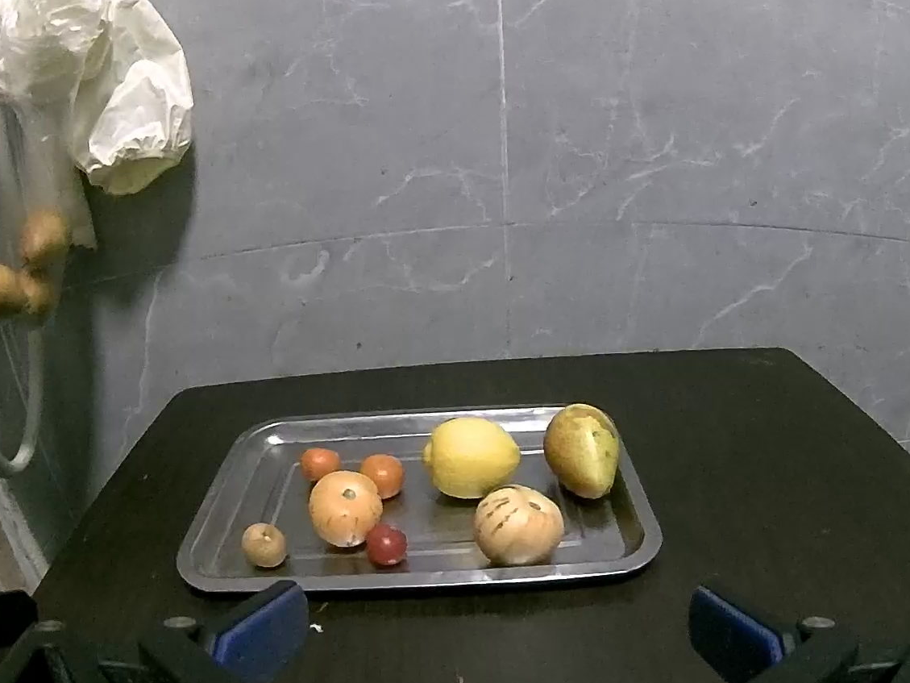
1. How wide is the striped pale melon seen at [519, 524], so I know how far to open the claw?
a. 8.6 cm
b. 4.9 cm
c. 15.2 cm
b
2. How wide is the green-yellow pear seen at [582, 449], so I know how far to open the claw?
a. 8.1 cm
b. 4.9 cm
b
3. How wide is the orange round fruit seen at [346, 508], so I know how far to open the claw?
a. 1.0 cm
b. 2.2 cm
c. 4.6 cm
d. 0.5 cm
c
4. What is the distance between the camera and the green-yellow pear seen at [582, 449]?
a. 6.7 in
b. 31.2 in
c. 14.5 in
c
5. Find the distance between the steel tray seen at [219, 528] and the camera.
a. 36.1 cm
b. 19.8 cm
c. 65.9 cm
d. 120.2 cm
a
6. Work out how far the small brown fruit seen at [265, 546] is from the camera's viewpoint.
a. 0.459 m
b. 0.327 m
b
